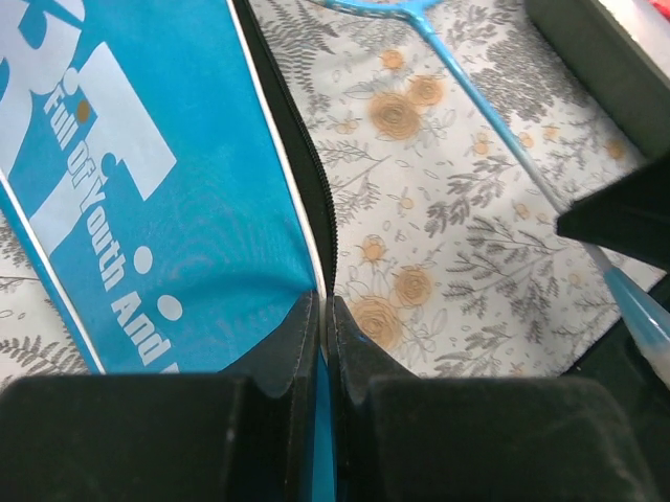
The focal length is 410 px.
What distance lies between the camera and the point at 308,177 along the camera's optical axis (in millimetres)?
143

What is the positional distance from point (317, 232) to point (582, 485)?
0.12m

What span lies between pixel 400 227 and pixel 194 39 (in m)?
0.19

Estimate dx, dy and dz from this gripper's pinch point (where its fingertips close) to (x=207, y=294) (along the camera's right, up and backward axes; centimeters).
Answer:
(-4.4, 0.3, -0.8)

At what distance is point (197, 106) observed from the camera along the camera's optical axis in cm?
15.8

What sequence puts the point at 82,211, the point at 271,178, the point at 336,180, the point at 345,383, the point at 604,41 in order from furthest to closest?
1. the point at 604,41
2. the point at 336,180
3. the point at 82,211
4. the point at 271,178
5. the point at 345,383

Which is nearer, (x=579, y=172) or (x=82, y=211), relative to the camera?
(x=82, y=211)

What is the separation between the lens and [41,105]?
21.1cm

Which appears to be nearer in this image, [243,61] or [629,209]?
[243,61]

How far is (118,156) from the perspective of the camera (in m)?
0.18

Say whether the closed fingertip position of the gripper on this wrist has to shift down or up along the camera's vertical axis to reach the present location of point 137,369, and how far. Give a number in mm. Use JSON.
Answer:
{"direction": "down", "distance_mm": 33}

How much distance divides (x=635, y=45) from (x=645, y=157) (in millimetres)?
106

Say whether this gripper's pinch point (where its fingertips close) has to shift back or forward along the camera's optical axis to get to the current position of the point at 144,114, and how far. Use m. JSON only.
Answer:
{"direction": "forward", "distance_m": 0.022}

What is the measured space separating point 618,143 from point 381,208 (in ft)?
0.81

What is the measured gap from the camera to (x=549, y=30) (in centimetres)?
38.2

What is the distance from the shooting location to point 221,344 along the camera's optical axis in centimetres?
15.5

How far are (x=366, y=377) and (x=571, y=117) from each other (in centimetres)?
39.4

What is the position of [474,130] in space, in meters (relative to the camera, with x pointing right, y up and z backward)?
(0.125, 0.105, -0.345)

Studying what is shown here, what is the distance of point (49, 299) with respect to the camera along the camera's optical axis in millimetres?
244

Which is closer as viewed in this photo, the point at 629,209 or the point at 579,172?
the point at 629,209

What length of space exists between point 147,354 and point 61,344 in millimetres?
100

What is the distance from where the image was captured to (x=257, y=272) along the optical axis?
14.5 centimetres

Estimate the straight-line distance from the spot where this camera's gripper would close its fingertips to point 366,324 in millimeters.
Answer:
136

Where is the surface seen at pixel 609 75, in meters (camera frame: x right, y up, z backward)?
(0.248, 0.157, -0.356)

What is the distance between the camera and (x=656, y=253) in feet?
0.65

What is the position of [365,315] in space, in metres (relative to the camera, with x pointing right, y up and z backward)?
(0.027, -0.041, -0.281)

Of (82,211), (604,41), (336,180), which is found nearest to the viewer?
(82,211)
